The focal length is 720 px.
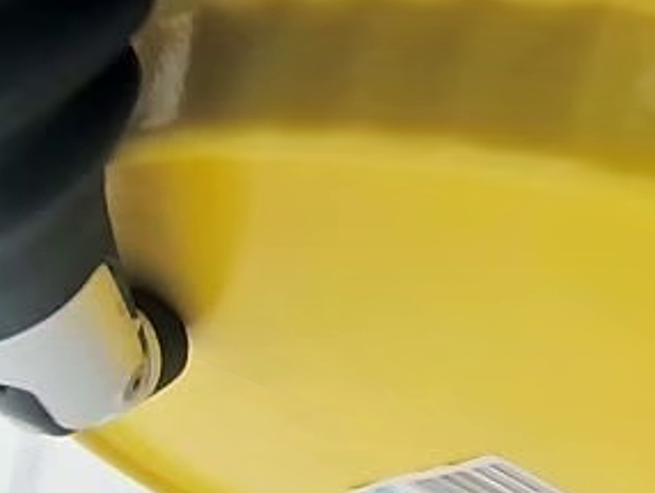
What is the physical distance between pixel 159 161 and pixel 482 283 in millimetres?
43

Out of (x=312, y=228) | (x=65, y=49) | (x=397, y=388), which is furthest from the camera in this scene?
(x=397, y=388)

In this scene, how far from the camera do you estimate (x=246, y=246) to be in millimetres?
103

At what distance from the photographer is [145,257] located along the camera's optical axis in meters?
0.115

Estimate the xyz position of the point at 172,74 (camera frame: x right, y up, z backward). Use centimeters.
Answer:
(-1.7, 1.8, -7.5)

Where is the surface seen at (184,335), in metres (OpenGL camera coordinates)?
(-0.026, -0.016, -0.129)

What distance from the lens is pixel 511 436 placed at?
12.7cm

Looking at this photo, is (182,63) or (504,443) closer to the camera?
(182,63)

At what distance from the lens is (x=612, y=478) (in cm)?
12.8

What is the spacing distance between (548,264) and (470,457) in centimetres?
6.3

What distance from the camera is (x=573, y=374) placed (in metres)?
0.105

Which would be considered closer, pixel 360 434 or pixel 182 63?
pixel 182 63

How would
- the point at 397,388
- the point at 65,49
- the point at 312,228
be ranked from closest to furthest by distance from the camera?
the point at 65,49, the point at 312,228, the point at 397,388

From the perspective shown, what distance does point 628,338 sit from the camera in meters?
0.094

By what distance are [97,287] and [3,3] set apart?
43 millimetres

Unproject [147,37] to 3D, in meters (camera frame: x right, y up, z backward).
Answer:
(-0.020, 0.023, -0.077)

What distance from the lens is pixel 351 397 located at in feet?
0.435

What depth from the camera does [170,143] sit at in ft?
0.250

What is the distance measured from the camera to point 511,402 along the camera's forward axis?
0.117m

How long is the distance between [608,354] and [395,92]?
5.5 cm

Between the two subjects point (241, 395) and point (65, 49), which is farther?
point (241, 395)
